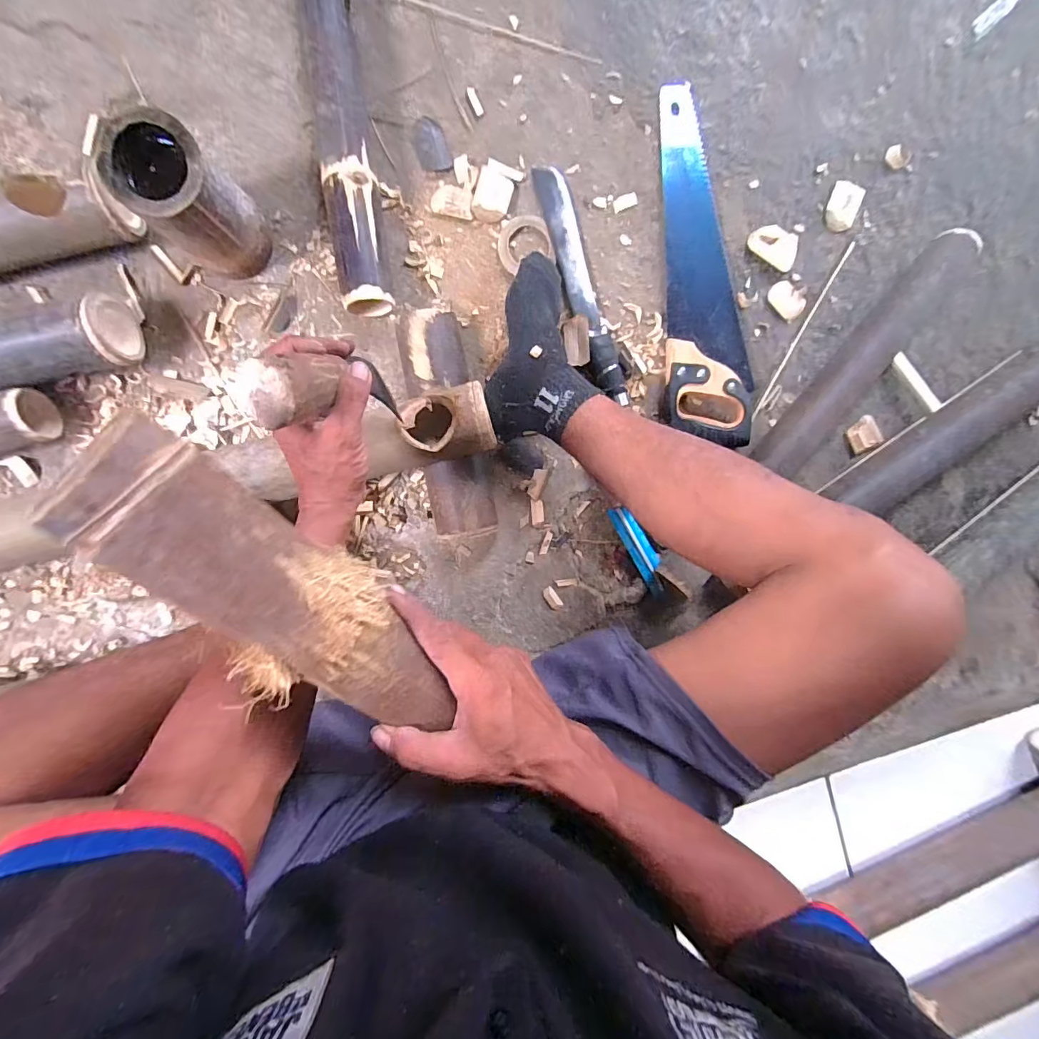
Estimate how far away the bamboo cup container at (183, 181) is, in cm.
50.7
